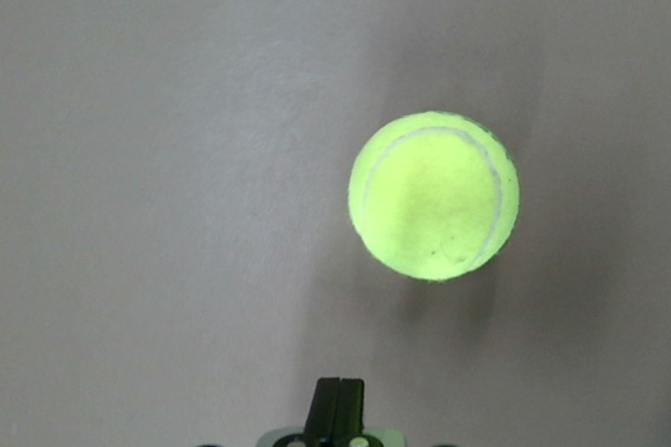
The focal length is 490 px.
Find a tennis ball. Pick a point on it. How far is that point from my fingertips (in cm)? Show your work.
Where the fingertips would meet: at (338, 406), depth ≈ 16.4 cm
Tennis ball: at (432, 182), depth ≈ 17.6 cm
Ahead = object depth - fingertip depth = 17.6 - 16.4 = 1.2 cm
Right of the fingertips ≈ 3.3 cm
Down from the fingertips ≈ -7.6 cm
Total distance = √(ahead² + right² + down²) = √(1.2² + 3.3² + (-7.6)²) = 8.4 cm
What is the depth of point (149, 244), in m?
0.229
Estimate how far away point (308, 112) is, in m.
0.221
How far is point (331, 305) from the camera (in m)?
0.230
